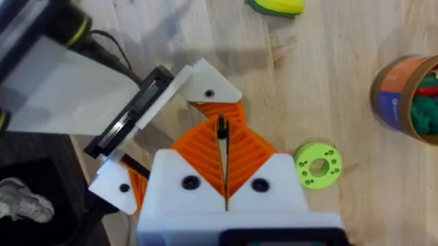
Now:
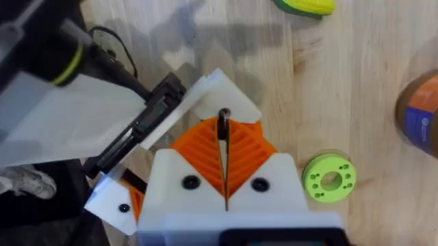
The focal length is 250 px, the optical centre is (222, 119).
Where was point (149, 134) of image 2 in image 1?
[144, 113]
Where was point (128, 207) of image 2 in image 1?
[128, 187]
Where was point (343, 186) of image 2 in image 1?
[331, 172]
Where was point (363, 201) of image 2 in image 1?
[352, 187]
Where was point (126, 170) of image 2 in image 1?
[126, 154]
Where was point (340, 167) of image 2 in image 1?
[326, 153]
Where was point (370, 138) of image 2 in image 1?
[351, 124]
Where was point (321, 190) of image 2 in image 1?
[310, 177]
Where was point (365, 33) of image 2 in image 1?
[334, 29]
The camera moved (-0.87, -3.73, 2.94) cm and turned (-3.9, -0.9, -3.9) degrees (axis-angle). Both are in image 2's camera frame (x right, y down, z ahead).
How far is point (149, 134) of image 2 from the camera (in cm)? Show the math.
Match in image 1: (144, 113)
Lens distortion: small
Corrected for the turn = (144, 113) rotated by (3.9, 0.9, 3.9) degrees = (149, 91)
Parallax in y = 91 - 134 = -43 px
Pixels from centre = 91 - 119 = -28 px
Depth = (focal length · move down - pixels from centre · move ahead) / parallax = (250 · (-3.73) - (-28) · 2.94) / (-43) = (-932.5 - (-82.32)) / (-43) = -850.18 / (-43) = 19.8 cm
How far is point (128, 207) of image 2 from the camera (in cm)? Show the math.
Match in image 1: (128, 187)
Lens distortion: small
Corrected for the turn = (128, 187) rotated by (3.9, 0.9, 3.9) degrees = (130, 162)
Parallax in y = 162 - 207 = -45 px
Pixels from centre = 162 - 119 = 43 px
Depth = (focal length · move down - pixels from centre · move ahead) / parallax = (250 · (-3.73) - 43 · 2.94) / (-45) = (-932.5 - 126.42) / (-45) = -1058.92 / (-45) = 23.5 cm
